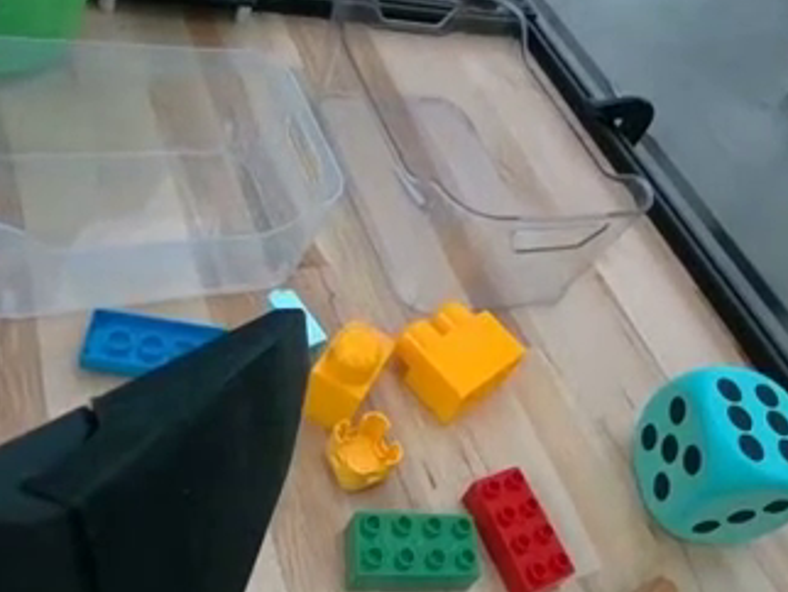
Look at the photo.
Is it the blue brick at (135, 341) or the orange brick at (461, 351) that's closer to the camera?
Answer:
the blue brick
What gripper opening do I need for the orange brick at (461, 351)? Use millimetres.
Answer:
68 mm
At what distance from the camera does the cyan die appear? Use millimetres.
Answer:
453 mm
